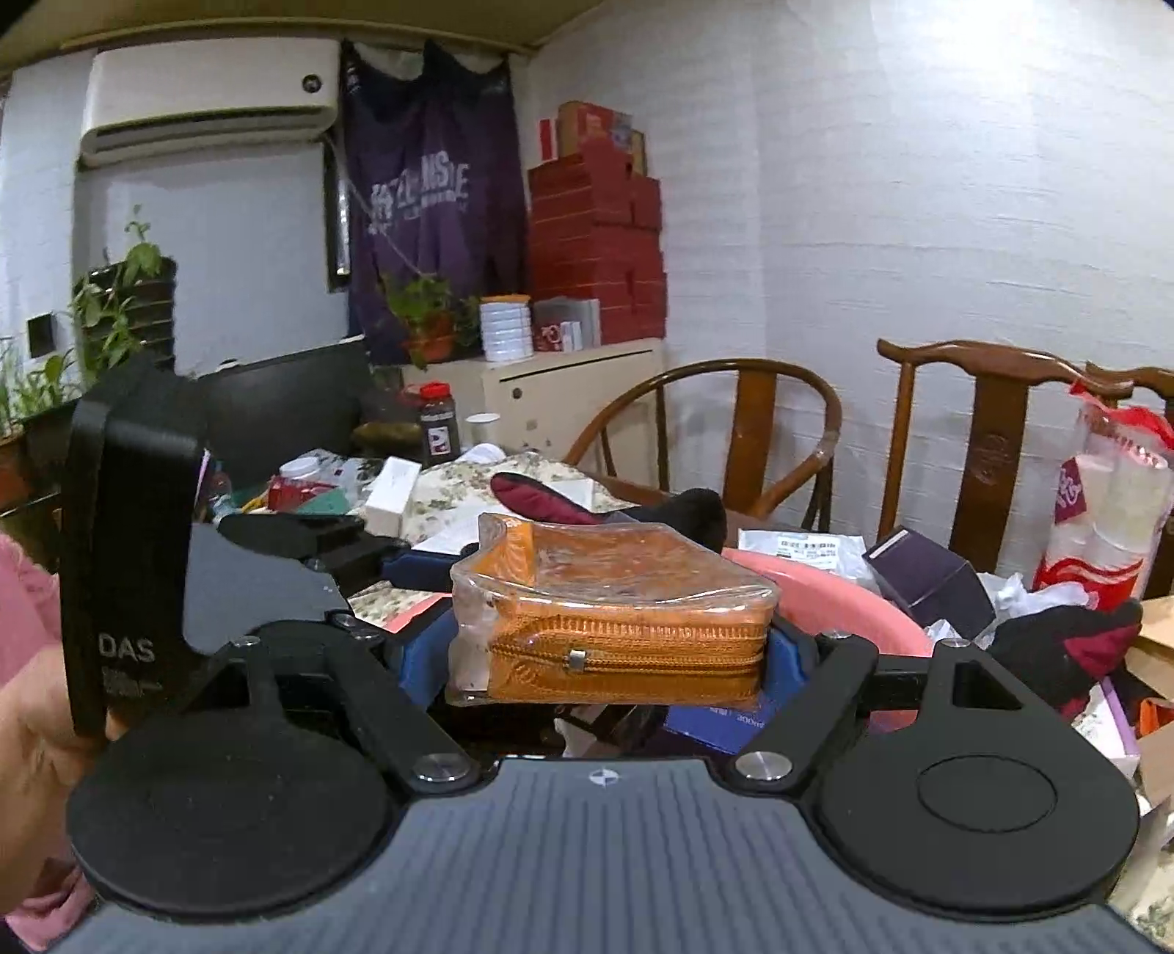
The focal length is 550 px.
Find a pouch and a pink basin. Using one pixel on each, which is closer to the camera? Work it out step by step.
Pouch: at (609, 623), depth: about 11.4 cm
Pink basin: at (844, 601), depth: about 32.9 cm
Compare the depths: 11.4 < 32.9
Answer: pouch
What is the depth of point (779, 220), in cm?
131.3
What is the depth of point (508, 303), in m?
1.277
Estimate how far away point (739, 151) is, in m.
1.322
